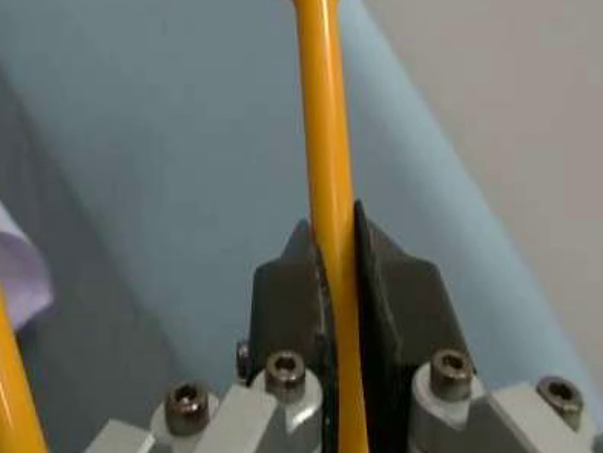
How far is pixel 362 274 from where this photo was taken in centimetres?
11.7

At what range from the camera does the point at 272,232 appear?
57.9 cm

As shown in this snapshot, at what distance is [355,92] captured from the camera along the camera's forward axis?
1.820 ft

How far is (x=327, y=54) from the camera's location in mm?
127
